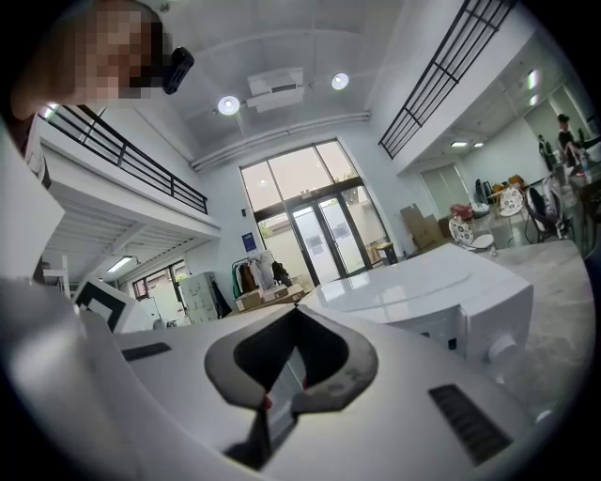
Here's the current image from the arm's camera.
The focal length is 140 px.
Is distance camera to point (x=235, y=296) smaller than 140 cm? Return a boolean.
false

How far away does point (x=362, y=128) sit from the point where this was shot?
About 398 cm.

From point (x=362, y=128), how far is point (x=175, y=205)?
About 582 cm.

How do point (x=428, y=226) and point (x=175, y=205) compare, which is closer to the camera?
Point (x=175, y=205) is nearer the lens.

